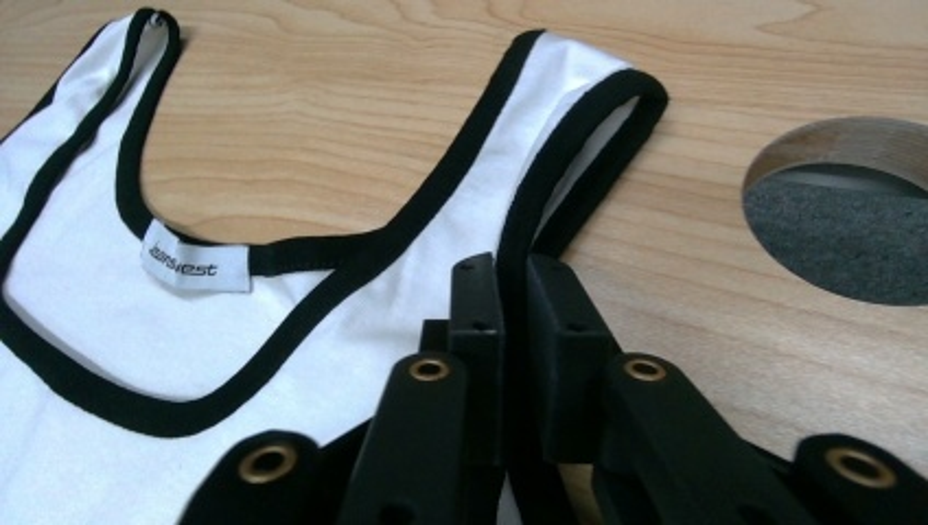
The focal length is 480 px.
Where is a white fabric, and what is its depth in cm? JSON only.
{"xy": [165, 340], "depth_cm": 13.8}
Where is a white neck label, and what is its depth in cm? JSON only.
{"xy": [191, 267], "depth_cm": 14.7}
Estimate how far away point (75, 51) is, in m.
0.27
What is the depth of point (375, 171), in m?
0.15
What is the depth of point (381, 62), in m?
0.18
